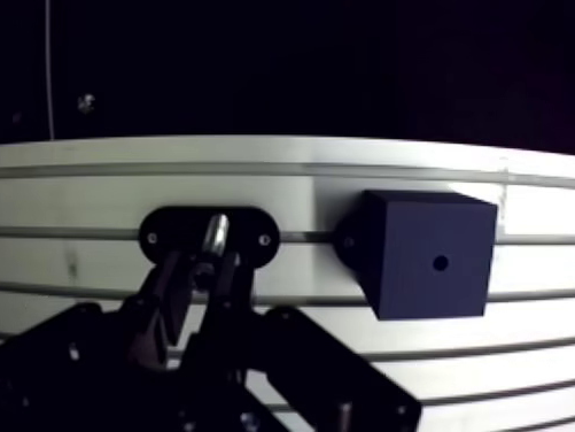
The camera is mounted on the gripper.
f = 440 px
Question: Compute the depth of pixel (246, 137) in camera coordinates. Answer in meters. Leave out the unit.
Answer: 0.312

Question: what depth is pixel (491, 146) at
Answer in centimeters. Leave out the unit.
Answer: 31.9

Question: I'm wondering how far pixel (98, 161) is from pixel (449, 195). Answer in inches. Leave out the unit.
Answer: 10.2

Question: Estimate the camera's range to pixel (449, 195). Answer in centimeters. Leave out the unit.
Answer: 29.5

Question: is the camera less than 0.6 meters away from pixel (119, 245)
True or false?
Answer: true

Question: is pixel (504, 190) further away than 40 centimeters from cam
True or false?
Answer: false

